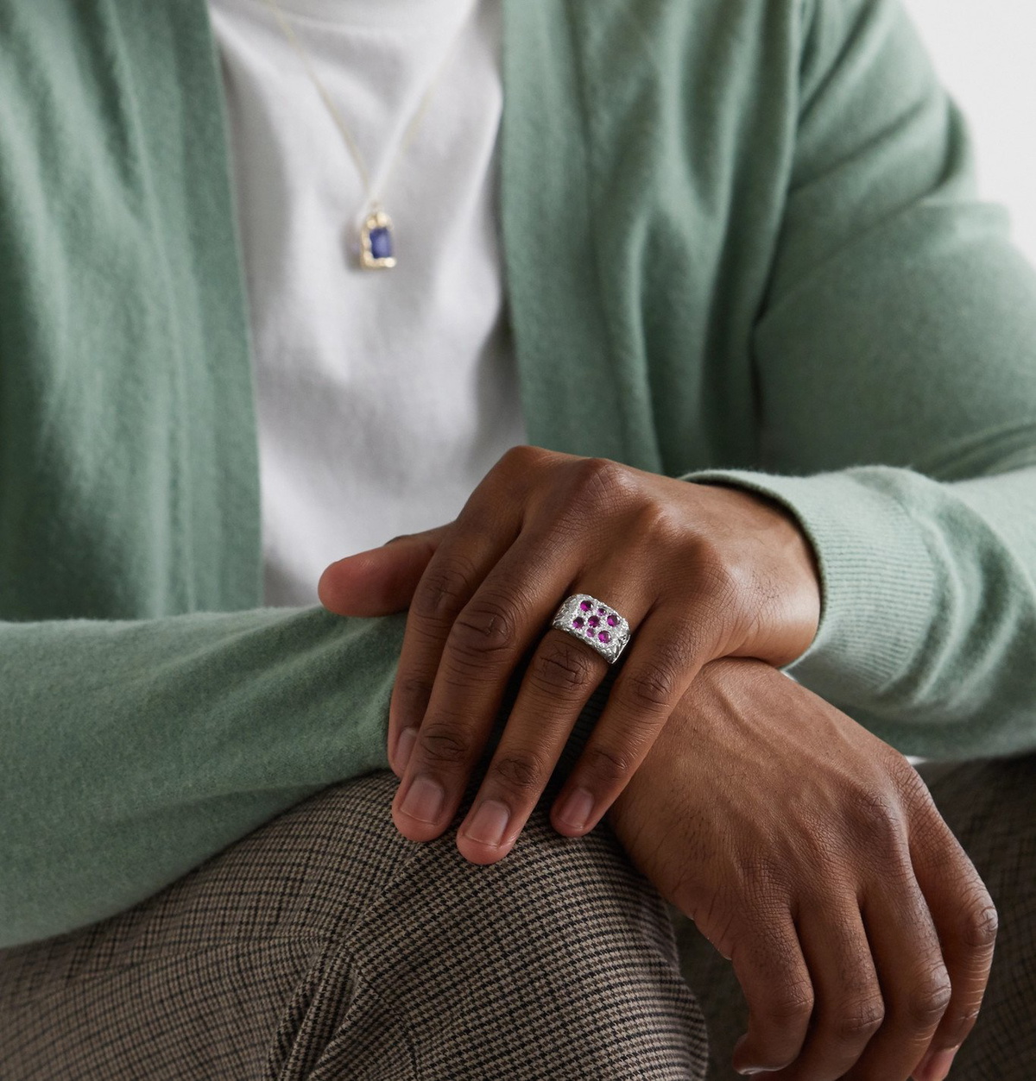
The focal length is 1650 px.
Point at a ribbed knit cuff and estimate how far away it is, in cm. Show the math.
Position in the image: (856, 574)
Edges: (826, 474), (887, 687)
Span in the image = sqrt((887 - 826)^2 + (687 - 474)^2) = 222 px
Actual span ≈ 7.6 cm
Depth = focal length * actual span / span in the image = 1650 * 7.6 / 222 = 56.5 cm
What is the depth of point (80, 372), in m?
0.688
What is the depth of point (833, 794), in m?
0.493
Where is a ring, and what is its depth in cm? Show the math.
Position in the image: (593, 625)
Edges: (561, 603), (624, 645)
Span in the image = sqrt((624 - 561)^2 + (645 - 603)^2) = 76 px
Actual span ≈ 2.2 cm
Depth = focal length * actual span / span in the image = 1650 * 2.2 / 76 = 47.8 cm
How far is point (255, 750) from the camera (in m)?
0.512
